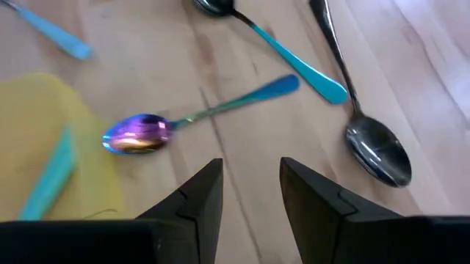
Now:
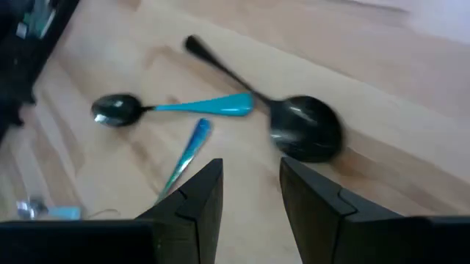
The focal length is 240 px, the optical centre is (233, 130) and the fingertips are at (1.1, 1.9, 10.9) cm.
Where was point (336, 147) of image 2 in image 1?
[408, 179]
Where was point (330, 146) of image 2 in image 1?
[402, 177]
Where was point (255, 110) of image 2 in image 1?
[341, 105]
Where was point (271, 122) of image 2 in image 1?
[348, 124]
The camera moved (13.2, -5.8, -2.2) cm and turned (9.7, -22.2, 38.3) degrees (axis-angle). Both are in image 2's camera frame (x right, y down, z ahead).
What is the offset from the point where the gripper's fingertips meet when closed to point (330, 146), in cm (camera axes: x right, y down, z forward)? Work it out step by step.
In image 1: (402, 177)
Lens distortion: small
Corrected for the turn = (402, 177) rotated by (-9.7, 22.2, -38.3) degrees = (607, 33)
Shift in x = 607 - 330 = 277 px
Pixels from centre = 607 - 233 = 374 px
Depth = (focal length × move right - pixels from centre × move ahead) / shift = (240 × 13.2 - 374 × (-2.2)) / 277 = (3168 - (-822.8)) / 277 = 3990.8 / 277 = 14.4 cm
Right of the camera = (x - centre x) × depth / focal length = (330 - 233) × 14.4 / 240 = 5.8 cm
Down from the camera = (y - centre y) × depth / focal length = (146 - 130) × 14.4 / 240 = 1.0 cm
From the fingertips = (right, down, depth) - fingertips = (5.8, 1.0, 14.4) - (1.1, 1.9, 10.9) = (4.7, -0.9, 3.5) cm
Is that point where the fingertips would close? no
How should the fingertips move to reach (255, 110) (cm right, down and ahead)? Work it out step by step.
In image 1: (341, 105)
Lens distortion: small
Corrected for the turn = (341, 105) rotated by (-9.7, 22.2, -38.3) degrees = (430, 31)
Shift in x = 430 - 255 = 175 px
Pixels from centre = 430 - 233 = 197 px
Depth = (focal length × move right - pixels from centre × move ahead) / shift = (240 × 13.2 - 197 × (-2.2)) / 175 = (3168 - (-433.4)) / 175 = 3601.4 / 175 = 20.6 cm
Right of the camera = (x - centre x) × depth / focal length = (255 - 233) × 20.6 / 240 = 1.9 cm
Down from the camera = (y - centre y) × depth / focal length = (110 - 130) × 20.6 / 240 = -1.7 cm
From the fingertips = (right, down, depth) - fingertips = (1.9, -1.7, 20.6) - (1.1, 1.9, 10.9) = (0.8, -3.6, 9.7) cm
Is that point where the fingertips would close? no
